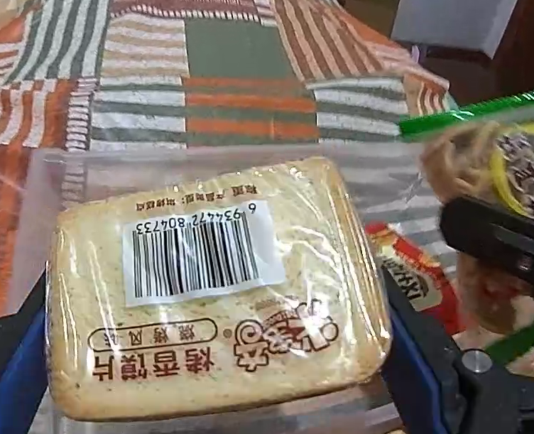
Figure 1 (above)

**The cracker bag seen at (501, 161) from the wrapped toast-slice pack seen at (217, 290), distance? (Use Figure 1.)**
about 0.114 m

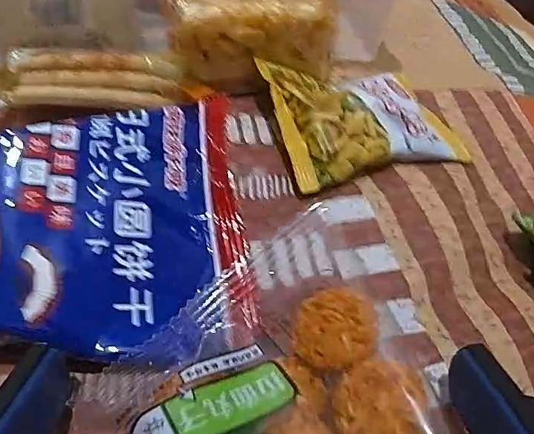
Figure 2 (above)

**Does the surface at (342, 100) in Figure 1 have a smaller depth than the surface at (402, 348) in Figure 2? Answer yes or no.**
no

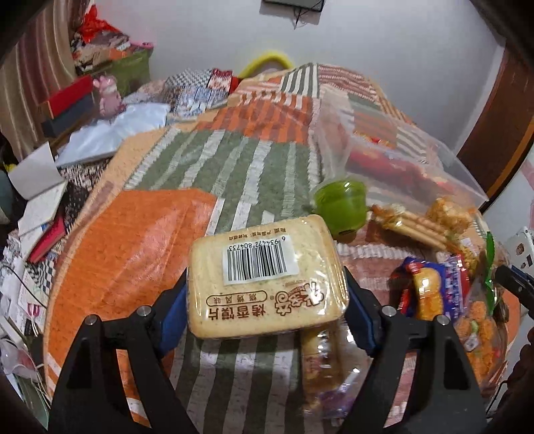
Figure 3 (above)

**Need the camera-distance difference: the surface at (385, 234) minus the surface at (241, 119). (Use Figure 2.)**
about -0.038 m

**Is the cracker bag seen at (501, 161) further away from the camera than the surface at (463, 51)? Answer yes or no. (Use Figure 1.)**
no

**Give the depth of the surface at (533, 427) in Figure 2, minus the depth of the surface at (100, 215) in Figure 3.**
-0.076 m

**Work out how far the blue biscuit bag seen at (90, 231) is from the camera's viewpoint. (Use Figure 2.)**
about 0.122 m

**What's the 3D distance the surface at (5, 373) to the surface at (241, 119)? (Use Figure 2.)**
about 0.138 m

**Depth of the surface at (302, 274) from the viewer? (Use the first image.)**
about 0.089 m

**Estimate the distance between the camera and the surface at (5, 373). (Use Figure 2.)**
about 0.121 m

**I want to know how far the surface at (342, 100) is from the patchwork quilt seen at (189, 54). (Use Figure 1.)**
about 0.160 m

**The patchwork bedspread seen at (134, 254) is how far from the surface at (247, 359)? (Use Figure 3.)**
about 0.107 m

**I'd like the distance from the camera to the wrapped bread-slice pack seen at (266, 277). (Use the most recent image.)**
about 0.086 m

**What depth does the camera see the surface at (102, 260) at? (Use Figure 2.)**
about 0.121 m

